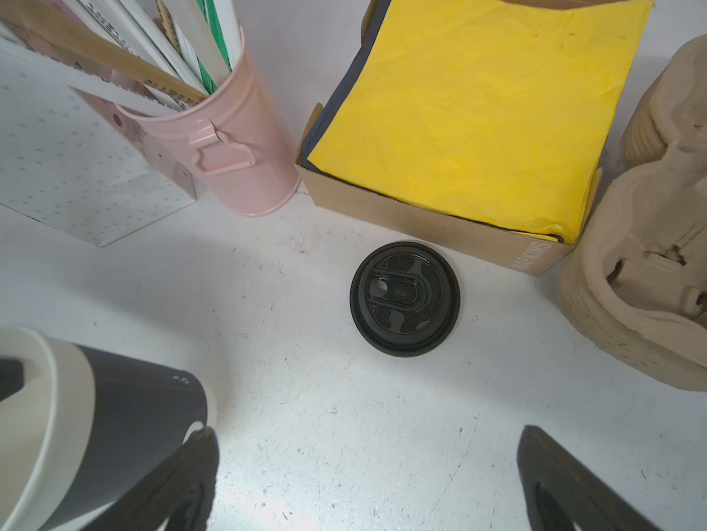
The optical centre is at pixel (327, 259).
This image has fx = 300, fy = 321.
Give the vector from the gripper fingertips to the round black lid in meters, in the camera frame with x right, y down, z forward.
(0.039, -0.034, 0.137)

